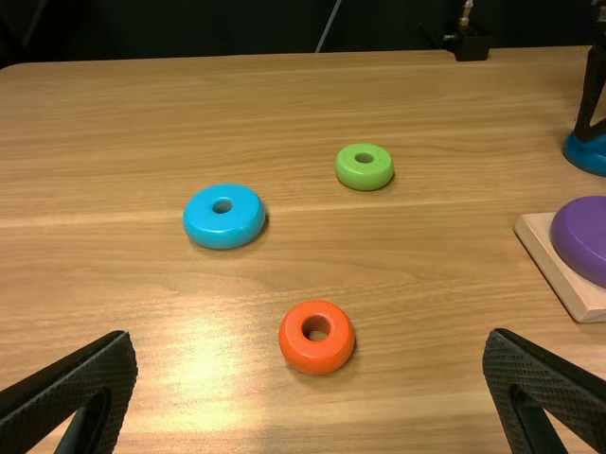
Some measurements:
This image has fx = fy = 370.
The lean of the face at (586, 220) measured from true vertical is 71°.
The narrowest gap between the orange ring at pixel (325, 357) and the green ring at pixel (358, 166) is 5.1 inches.
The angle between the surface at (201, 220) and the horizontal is 2°.
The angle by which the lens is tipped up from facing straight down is 45°.
